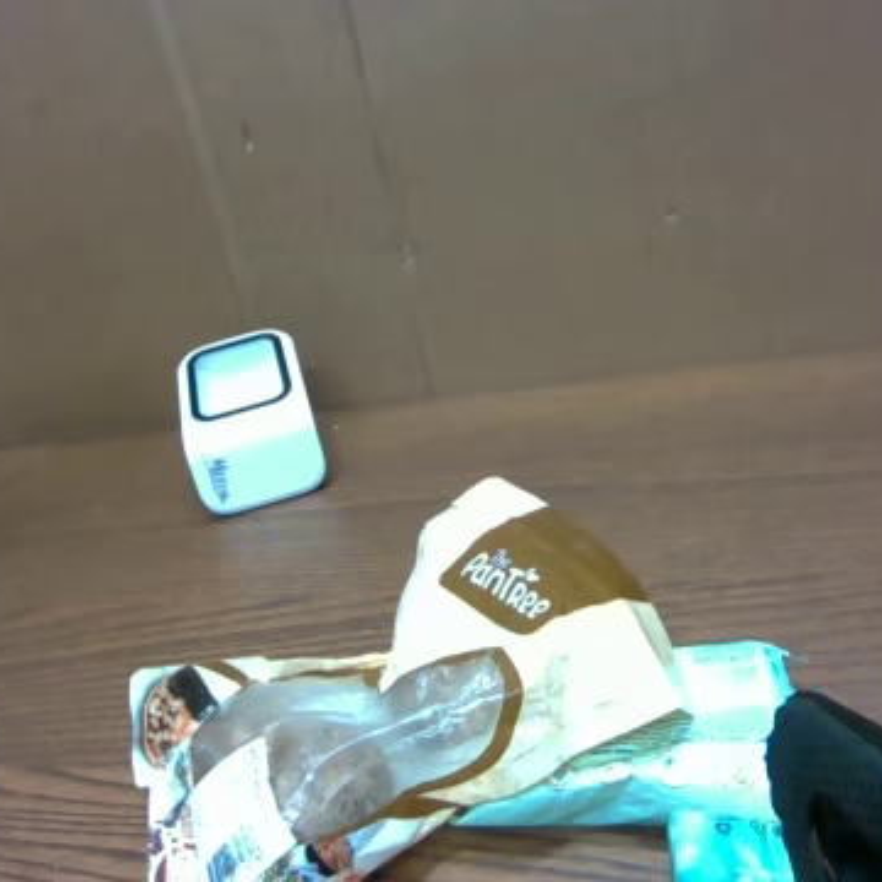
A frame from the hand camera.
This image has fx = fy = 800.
Tell me how to nudge the arm so it's aiming right at the green packet near x=682, y=763. Answer: 10 cm right, then 14 cm down.
Forward distance along the tool axis, fingertips to the green packet near x=682, y=763? Answer: 12 cm.
